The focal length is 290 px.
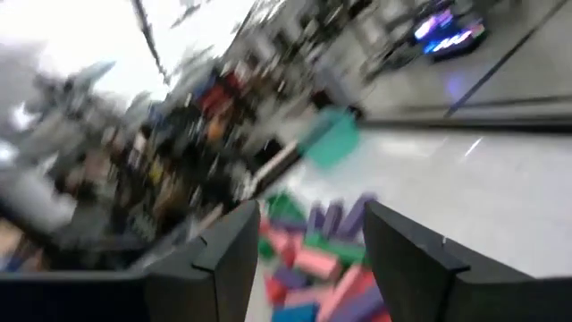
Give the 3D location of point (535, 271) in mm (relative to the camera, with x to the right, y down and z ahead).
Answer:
(204, 89, 233)

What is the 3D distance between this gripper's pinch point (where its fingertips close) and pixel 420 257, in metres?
0.05

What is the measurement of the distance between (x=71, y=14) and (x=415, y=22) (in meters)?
2.32

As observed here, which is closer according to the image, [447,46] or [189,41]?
[447,46]

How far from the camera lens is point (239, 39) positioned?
2.30 m

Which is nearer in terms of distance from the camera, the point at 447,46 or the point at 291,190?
the point at 291,190

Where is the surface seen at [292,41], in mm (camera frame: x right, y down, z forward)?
(60, -974, 2337)

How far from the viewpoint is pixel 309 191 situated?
2.010 ft

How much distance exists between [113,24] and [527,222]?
2.62 m

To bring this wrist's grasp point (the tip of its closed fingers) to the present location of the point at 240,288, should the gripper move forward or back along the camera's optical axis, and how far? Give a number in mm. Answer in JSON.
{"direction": "back", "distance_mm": 35}

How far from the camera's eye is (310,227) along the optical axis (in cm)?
45.0

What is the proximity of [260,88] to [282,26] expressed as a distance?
1.692 ft

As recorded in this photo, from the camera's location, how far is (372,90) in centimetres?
185.3

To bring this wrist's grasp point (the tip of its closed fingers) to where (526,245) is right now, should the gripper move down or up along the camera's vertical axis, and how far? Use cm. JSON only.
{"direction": "down", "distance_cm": 5.5}

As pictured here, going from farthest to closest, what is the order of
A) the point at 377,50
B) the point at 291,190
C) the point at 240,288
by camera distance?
1. the point at 377,50
2. the point at 291,190
3. the point at 240,288

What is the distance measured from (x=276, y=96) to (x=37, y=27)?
1.77 meters

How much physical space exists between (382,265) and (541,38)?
1.53 metres

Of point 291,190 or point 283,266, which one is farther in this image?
point 291,190

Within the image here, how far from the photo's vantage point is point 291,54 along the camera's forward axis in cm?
236.4

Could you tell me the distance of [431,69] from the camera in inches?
60.97

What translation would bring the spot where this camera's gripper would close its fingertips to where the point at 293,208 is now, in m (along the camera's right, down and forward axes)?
(0.005, 0.068, 0.428)

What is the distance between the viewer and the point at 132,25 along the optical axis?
2.15 m

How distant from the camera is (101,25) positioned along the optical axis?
2111 millimetres

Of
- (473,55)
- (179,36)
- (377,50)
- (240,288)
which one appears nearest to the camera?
(240,288)

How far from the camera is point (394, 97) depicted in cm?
155.9

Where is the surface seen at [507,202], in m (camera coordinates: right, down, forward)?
(0.230, 0.042, 0.297)

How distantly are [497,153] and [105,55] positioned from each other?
2.52 meters
